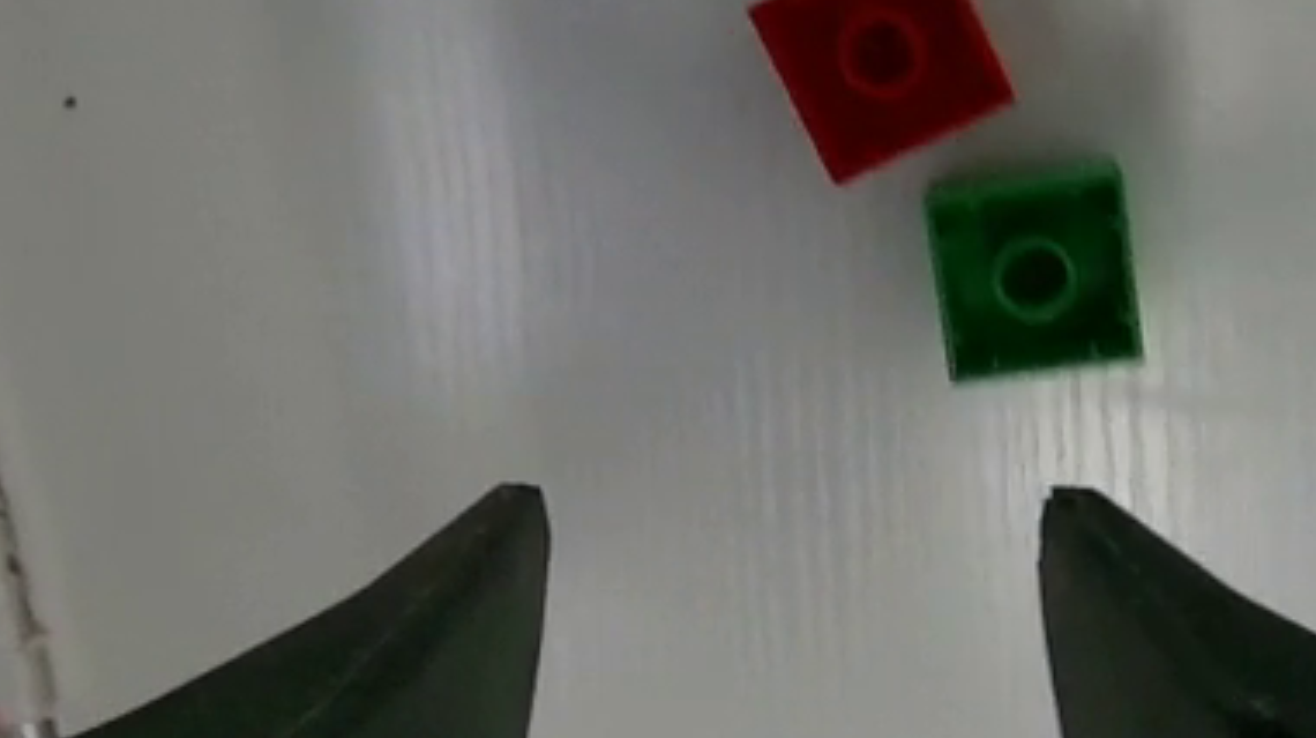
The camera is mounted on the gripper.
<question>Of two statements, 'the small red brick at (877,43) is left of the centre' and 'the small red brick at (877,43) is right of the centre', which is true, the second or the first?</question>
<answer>the second</answer>
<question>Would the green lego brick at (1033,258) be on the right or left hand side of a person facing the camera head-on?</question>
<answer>left</answer>
